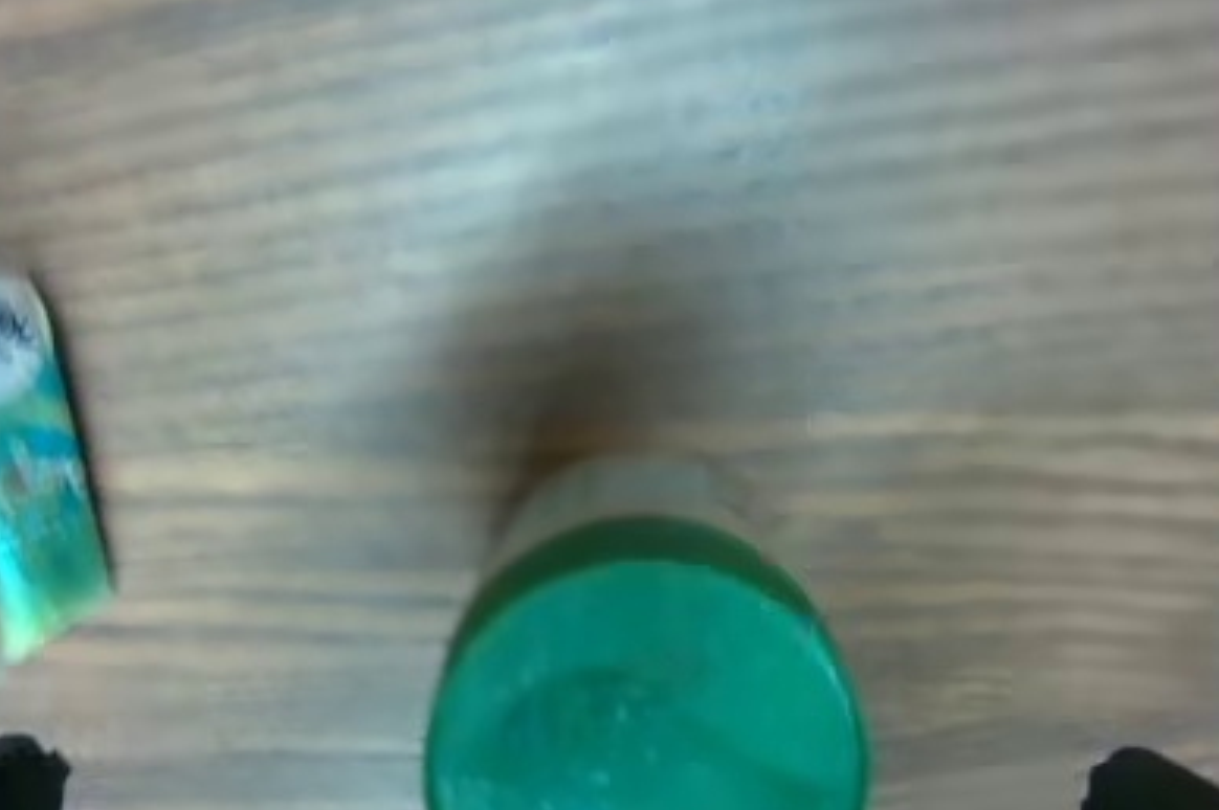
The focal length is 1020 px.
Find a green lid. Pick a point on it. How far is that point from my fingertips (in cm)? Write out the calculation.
Where the fingertips would meet: at (598, 795), depth ≈ 9.5 cm
Green lid: at (648, 745), depth ≈ 13.2 cm
Forward = object depth − fingertip depth = 13.2 − 9.5 = 3.7 cm
Right of the fingertips ≈ 0.6 cm
Down from the fingertips ≈ 0.7 cm
Distance = √(forward² + right² + down²) = √(3.7² + 0.6² + 0.7²) = 3.8 cm
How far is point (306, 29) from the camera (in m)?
0.213
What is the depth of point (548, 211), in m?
0.218
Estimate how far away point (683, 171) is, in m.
0.216
